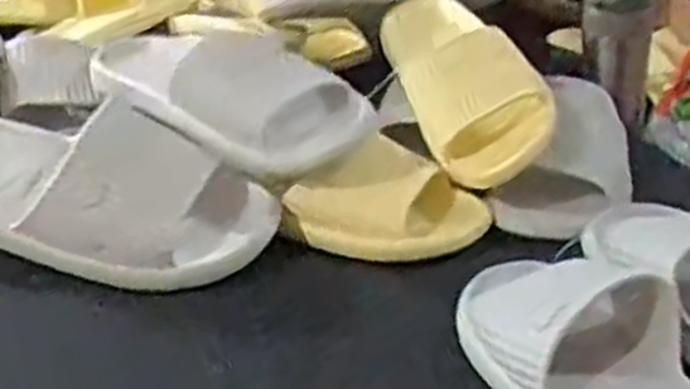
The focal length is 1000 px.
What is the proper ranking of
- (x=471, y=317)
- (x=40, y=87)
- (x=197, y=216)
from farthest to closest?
1. (x=40, y=87)
2. (x=197, y=216)
3. (x=471, y=317)

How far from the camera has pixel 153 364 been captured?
0.735m

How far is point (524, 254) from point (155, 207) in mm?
269

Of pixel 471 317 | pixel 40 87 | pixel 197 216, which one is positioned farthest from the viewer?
pixel 40 87

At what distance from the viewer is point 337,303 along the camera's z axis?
726mm

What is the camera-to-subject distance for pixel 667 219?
708mm

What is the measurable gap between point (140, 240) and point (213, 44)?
6.88 inches

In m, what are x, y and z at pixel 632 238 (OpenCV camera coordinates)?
(0.202, 0.031, 0.698)

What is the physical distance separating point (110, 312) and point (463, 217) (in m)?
0.271

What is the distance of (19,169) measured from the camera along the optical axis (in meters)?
0.722

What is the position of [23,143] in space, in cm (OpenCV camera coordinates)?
(-23.4, -3.7, 73.5)

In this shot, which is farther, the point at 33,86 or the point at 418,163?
the point at 33,86

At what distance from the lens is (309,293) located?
72.6 cm

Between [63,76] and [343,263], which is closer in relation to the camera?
[343,263]

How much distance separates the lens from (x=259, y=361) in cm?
71.8

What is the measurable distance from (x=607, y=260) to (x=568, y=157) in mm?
214

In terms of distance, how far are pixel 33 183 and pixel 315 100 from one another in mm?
215

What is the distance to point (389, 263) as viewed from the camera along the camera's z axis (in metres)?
0.728

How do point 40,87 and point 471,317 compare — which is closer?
point 471,317

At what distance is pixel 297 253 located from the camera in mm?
729

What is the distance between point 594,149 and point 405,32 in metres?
0.193

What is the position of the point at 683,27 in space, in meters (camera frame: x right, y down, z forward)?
(0.467, -0.231, 1.368)

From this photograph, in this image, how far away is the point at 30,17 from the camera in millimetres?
1068
